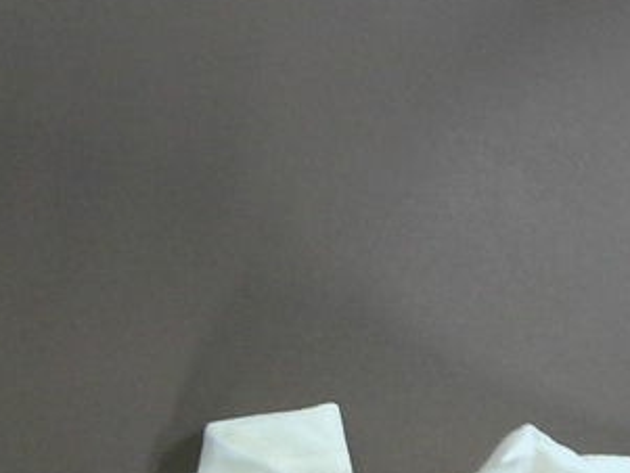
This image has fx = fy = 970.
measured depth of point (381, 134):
28.4 cm
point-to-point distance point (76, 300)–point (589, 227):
15.4 cm
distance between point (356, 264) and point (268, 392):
4.3 cm
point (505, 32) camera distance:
30.5 cm
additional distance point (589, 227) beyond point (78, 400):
5.6 cm
